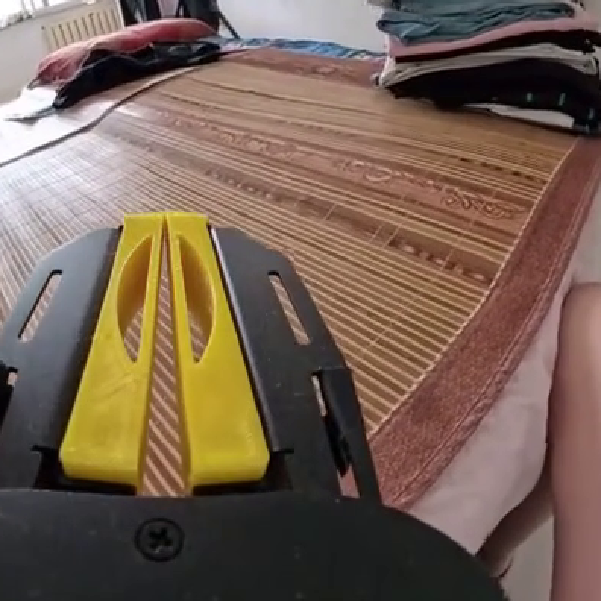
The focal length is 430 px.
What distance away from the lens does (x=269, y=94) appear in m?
1.436

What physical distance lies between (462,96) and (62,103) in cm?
186.4

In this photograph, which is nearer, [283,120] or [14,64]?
[283,120]

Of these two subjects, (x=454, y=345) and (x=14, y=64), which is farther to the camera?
(x=14, y=64)

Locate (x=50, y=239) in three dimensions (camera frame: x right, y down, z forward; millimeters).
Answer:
(-603, -138, 912)

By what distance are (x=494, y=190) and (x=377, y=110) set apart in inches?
21.40

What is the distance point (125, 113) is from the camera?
4.883 ft

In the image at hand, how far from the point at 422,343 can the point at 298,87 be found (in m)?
1.211

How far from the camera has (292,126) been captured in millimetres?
1186

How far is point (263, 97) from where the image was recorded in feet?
4.657

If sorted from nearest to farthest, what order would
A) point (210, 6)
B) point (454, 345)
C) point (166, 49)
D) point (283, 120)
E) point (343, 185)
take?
point (454, 345)
point (343, 185)
point (283, 120)
point (166, 49)
point (210, 6)

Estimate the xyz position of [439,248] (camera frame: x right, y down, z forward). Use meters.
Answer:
(0.252, -0.085, 0.772)

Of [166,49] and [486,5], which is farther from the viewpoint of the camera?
[166,49]

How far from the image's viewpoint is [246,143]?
44.87 inches

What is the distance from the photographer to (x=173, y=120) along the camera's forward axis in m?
1.344

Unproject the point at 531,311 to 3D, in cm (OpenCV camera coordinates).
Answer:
(36.5, 3.1, 65.0)

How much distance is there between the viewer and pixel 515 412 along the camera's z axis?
0.549 metres

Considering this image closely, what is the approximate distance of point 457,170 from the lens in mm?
931

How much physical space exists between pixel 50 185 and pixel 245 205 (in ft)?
2.224

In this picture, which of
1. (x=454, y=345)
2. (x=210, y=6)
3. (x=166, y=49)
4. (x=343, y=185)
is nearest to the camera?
(x=454, y=345)

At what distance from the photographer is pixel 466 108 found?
1.211m

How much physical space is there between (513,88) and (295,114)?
26.08 inches

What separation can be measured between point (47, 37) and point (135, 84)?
5756mm
